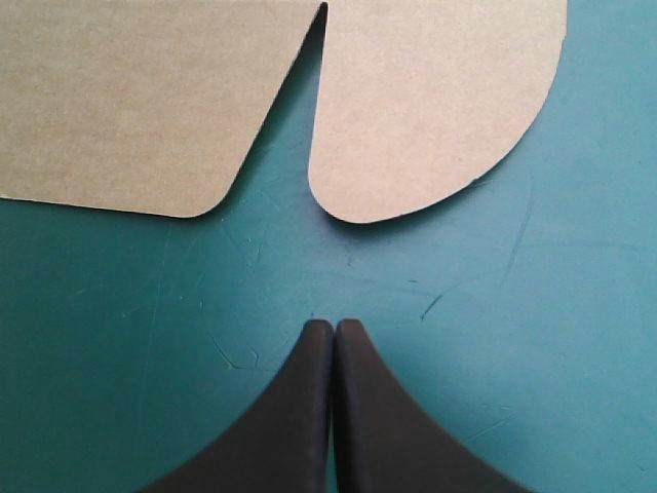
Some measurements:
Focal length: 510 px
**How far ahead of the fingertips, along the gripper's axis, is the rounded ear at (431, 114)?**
10 centimetres.

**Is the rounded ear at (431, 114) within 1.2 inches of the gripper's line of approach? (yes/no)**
No.

